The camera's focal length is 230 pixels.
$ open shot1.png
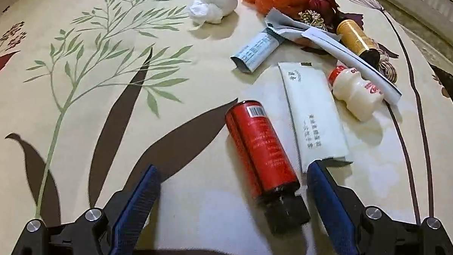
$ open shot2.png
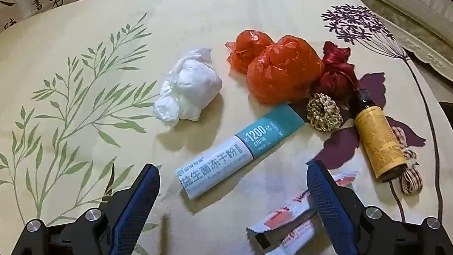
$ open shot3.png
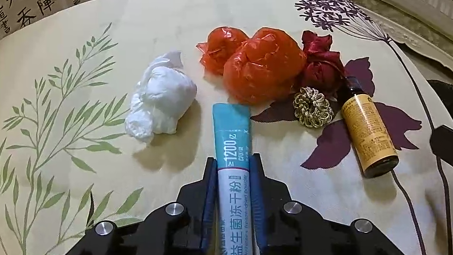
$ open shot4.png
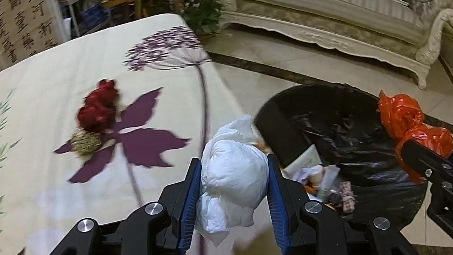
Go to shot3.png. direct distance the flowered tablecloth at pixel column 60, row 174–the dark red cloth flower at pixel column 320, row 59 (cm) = 20.0
